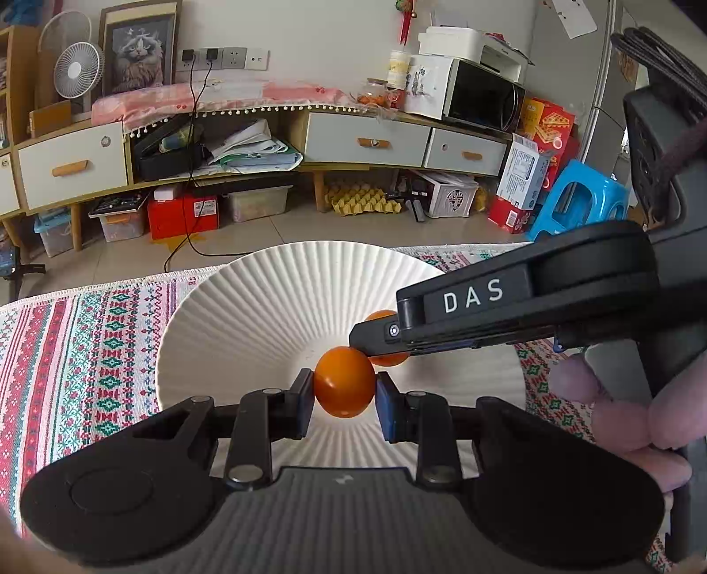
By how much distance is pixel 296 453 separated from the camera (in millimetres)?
149

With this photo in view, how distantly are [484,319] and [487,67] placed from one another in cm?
141.6

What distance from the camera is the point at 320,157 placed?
3.208ft

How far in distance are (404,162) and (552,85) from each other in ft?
3.493

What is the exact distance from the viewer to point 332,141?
95.4 centimetres

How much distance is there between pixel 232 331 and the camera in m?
0.196

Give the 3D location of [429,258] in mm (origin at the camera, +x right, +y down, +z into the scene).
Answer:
(93, -47, 347)

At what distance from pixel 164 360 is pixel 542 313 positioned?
0.167m

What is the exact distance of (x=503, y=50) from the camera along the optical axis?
0.876 meters

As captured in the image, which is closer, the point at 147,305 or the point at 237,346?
the point at 237,346

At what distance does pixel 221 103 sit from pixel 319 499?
3.187 ft

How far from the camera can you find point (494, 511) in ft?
0.148

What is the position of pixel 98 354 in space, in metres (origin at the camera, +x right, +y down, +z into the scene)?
(-0.175, 0.038, 0.186)

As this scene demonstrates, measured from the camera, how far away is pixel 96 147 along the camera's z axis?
2.083 ft

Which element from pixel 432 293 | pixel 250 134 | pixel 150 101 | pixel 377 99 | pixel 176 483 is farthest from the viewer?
pixel 377 99

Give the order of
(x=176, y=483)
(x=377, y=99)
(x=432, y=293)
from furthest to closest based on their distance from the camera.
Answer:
1. (x=377, y=99)
2. (x=432, y=293)
3. (x=176, y=483)

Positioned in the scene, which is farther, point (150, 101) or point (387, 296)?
point (150, 101)

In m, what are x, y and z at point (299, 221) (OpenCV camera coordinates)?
(-0.151, -0.276, 1.096)

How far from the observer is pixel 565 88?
112.3 centimetres

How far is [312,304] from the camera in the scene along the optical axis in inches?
9.21

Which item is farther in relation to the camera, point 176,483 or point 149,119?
point 149,119

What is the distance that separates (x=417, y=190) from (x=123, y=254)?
107.2 cm
